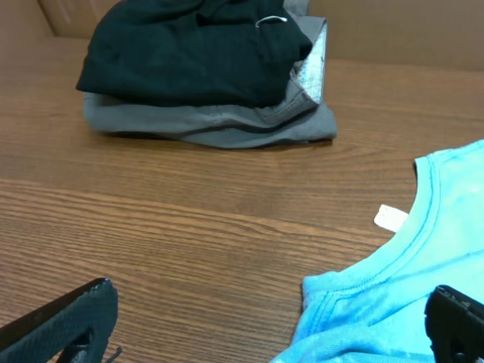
Query: With 50 centimetres more along my pointing direction, would I still be short of the fabric at (179, 51)? Yes or no?
Result: no
Query: How far away from the viewer does the small white tag sit (centimeters)? Leave out the unit.
Result: 28.2
Query: what correction lines the end effector up with the fabric at (179, 51)? horizontal and vertical
I need it in centimeters.
Result: 9.4 left and 4.6 up
